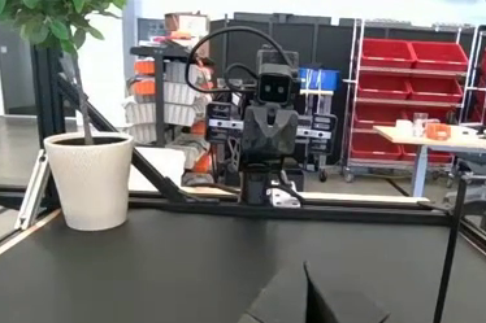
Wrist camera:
Q: How much jaw opening does the white pot @ (90,167) require? (in meters)
A: The white pot @ (90,167) is roughly 0.103 m across.
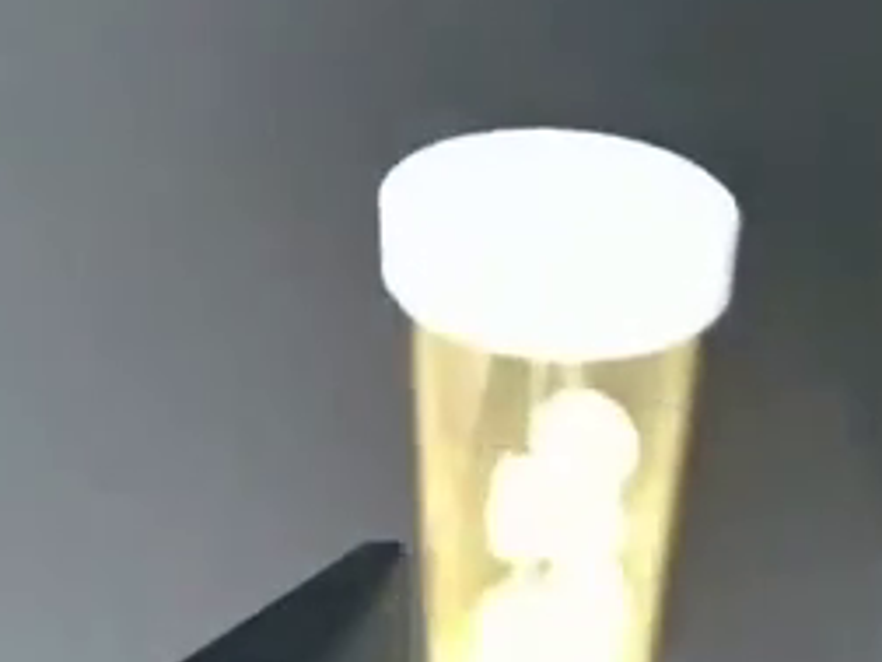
Q: How much jaw opening does the white cap require? (in meters)
A: The white cap is roughly 0.029 m across.
